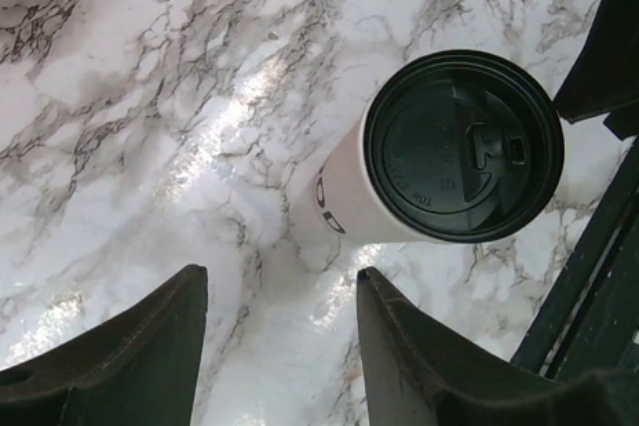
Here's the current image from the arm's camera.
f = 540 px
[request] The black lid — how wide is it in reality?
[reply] I'd estimate 9.2 cm.
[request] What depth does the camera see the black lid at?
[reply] 26.1 cm, roughly.
